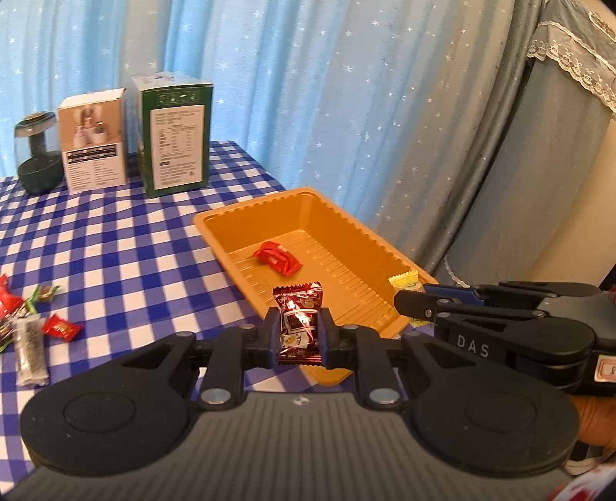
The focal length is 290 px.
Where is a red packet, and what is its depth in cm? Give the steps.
Pixel: (272, 254)
Opposite edges: (261, 245), (295, 272)
Span in pixels = √((295 - 261)² + (272 - 245)²) = 43 px
Actual span ≈ 6.1 cm
Depth = focal length × actual span / span in pixels = 290 × 6.1 / 43 = 41.1 cm
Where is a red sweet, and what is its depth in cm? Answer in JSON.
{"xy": [62, 331], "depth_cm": 23.0}
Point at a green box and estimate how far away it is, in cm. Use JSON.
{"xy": [172, 105], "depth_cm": 39.8}
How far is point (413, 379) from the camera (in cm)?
7.6
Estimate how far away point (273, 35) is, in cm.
66.2
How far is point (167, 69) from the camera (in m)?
0.621
